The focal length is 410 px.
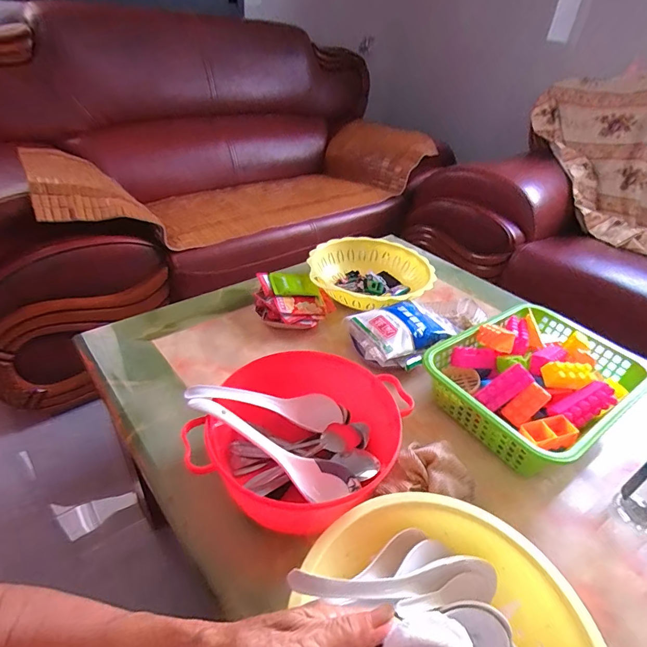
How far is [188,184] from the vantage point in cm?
161.6

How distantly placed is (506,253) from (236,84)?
127.8 centimetres

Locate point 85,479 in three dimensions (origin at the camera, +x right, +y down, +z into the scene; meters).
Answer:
(-0.612, 0.401, 1.045)

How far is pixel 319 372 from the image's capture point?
551mm

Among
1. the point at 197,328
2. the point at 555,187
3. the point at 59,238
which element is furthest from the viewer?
the point at 555,187

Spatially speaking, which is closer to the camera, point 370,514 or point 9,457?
point 370,514

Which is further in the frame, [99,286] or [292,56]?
[292,56]

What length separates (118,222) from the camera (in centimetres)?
99.0

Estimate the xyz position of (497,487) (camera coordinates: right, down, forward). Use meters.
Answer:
(0.223, 0.209, 0.519)

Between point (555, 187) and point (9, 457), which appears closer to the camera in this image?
point (9, 457)

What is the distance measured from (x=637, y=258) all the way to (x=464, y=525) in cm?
129.5

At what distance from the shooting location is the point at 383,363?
628mm

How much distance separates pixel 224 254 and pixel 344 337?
23.83 inches

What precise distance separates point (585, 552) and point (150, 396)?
57.9 centimetres

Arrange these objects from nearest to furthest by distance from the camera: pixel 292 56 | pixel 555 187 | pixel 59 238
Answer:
pixel 59 238 → pixel 555 187 → pixel 292 56

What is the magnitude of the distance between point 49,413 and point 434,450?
114.7cm

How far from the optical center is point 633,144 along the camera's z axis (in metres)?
1.450

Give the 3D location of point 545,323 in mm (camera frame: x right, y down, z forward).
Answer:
(382, 0, 697)

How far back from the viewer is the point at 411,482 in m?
0.474

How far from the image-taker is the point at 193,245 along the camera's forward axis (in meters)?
1.146

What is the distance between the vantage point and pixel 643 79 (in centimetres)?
144.5

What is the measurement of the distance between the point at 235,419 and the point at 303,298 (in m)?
0.333

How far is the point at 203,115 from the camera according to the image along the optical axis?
62.30 inches
